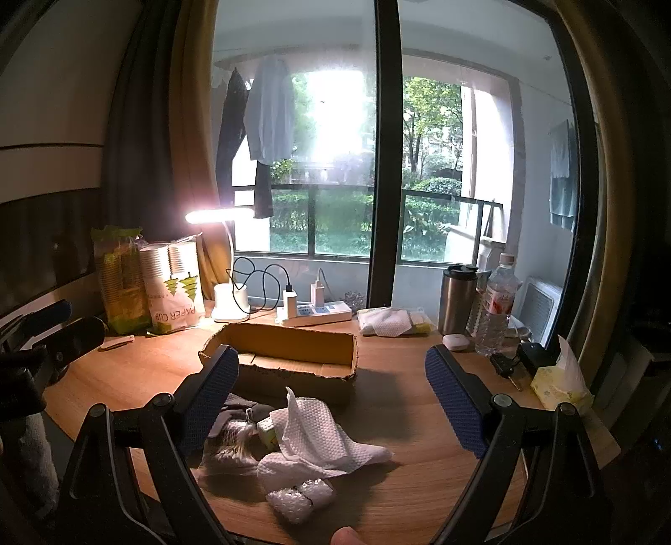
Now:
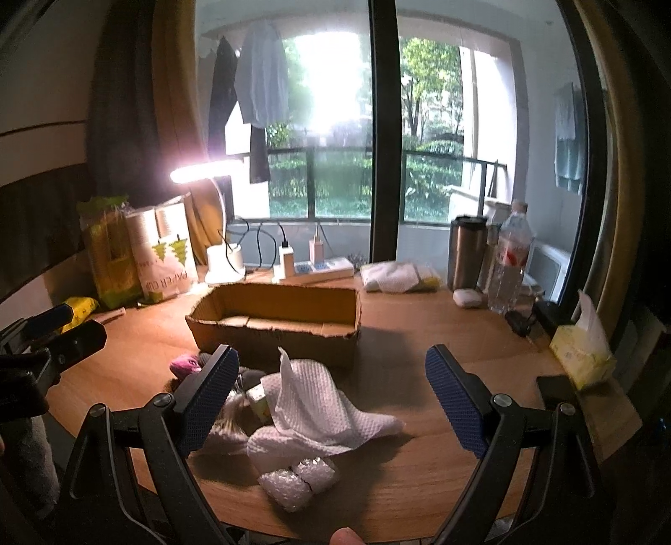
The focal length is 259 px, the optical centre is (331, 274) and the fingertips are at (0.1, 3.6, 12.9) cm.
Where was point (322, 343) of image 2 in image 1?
[323, 384]
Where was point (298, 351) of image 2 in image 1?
[302, 390]
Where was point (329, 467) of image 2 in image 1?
[328, 486]
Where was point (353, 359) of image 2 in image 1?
[349, 398]
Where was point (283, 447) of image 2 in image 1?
[289, 470]
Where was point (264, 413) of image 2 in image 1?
[271, 442]
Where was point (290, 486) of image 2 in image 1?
[295, 502]
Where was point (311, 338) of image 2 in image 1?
[313, 379]
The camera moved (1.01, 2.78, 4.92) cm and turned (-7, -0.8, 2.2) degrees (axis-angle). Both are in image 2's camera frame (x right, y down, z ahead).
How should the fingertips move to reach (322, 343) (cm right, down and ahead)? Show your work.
Match in image 1: (323, 384)
Lens distortion: small
With the camera's turn undone = (323, 384) rotated by (7, 0.8, -2.2) degrees = (330, 348)
Parallax in x = 330 − 322 = 8 px, too small to triangulate
Depth ≈ 33.2 cm
Right of the camera ≈ -1.2 cm
Down from the camera ≈ 9.2 cm
Offset = (right, down, depth) − fingertips = (-1.2, 9.2, 33.2) − (0.1, 3.6, 12.9) = (-1.3, 5.6, 20.3) cm
If I closed now, would that point be between the fingertips? no
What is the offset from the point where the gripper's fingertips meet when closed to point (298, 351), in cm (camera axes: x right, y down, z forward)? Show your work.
Match in image 1: (302, 390)
Lens distortion: too large to triangulate
Depth ≈ 34.4 cm
Right of the camera ≈ -4.5 cm
Down from the camera ≈ 10.7 cm
Offset = (right, down, depth) − fingertips = (-4.5, 10.7, 34.4) − (0.1, 3.6, 12.9) = (-4.6, 7.1, 21.5) cm
If I closed now, would that point be between the fingertips? no
